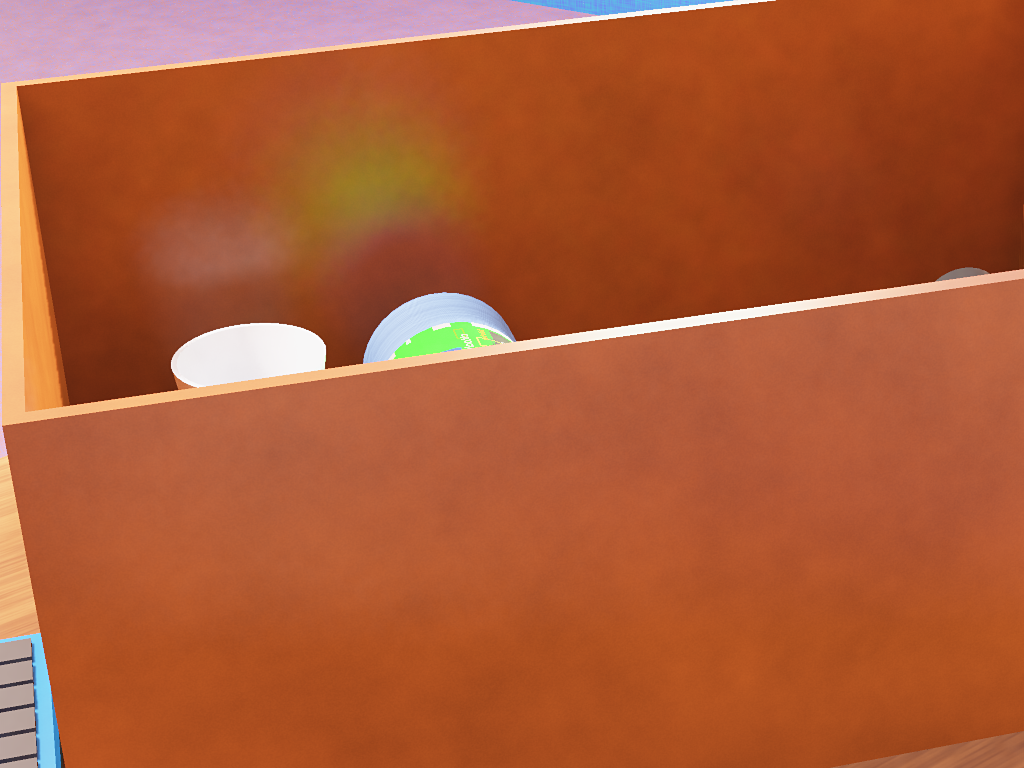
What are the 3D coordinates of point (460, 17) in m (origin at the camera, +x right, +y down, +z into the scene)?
(-0.124, -0.882, 4.719)

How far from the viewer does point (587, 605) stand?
2.554 ft

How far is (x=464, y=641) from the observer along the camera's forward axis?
772mm

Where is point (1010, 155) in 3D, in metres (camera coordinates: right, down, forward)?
(0.302, -0.138, 1.187)

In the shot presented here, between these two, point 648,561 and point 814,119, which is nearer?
point 648,561

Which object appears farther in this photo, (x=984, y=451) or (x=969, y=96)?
(x=969, y=96)

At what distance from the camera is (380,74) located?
1.073 m

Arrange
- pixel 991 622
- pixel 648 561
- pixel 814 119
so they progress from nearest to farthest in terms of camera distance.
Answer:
pixel 648 561 < pixel 991 622 < pixel 814 119

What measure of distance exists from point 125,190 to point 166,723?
1.309 ft

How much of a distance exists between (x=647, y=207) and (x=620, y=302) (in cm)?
6.1

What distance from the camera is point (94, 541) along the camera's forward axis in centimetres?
71.6

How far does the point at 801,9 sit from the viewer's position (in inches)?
43.85

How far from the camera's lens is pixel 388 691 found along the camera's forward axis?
0.775 m

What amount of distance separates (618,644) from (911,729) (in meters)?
0.148

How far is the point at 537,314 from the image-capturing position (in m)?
1.160

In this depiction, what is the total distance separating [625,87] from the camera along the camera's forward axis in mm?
1110

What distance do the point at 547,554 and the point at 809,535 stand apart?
0.357 ft

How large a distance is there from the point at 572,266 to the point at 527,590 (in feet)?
1.352

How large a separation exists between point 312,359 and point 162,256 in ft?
0.348

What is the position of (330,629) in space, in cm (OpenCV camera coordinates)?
(-7.0, 9.5, 75.6)

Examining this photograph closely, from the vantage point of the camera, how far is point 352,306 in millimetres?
1130

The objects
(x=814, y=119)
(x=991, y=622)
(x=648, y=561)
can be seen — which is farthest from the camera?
(x=814, y=119)

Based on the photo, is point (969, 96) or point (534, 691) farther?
point (969, 96)
